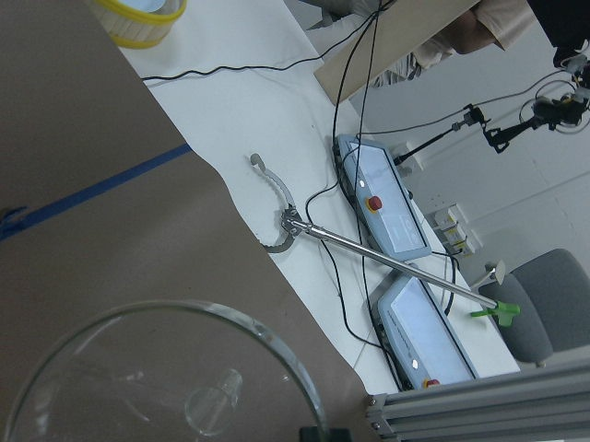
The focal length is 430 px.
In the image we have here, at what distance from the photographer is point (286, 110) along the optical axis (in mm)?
879

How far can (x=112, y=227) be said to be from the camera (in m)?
0.383

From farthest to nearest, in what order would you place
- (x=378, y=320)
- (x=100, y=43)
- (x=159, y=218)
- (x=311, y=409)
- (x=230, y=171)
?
(x=378, y=320)
(x=230, y=171)
(x=100, y=43)
(x=159, y=218)
(x=311, y=409)

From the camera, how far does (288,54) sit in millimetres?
983

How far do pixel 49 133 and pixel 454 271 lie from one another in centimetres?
94.2

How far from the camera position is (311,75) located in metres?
1.021

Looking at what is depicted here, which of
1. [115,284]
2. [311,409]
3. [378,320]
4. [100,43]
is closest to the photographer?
[311,409]

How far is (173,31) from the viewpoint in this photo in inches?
28.99

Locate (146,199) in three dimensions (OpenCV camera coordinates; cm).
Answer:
(-14.6, -2.3, 42.1)

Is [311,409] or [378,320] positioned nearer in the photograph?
[311,409]

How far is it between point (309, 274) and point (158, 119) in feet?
1.149

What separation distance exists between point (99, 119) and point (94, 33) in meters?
0.115

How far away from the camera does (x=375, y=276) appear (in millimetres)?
833

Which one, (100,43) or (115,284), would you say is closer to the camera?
(115,284)

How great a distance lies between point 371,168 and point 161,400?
814 millimetres

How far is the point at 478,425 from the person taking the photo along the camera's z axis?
0.435 metres

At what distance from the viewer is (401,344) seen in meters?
0.749

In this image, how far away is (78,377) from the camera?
20.9 cm

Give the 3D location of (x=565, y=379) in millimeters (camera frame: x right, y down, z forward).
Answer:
(239, 139, 376)

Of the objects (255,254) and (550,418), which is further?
(255,254)

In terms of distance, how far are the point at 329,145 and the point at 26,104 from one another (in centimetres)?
64.7

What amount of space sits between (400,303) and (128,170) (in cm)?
56.4

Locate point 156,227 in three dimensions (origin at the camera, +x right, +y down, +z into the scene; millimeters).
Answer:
(-134, 5, 414)
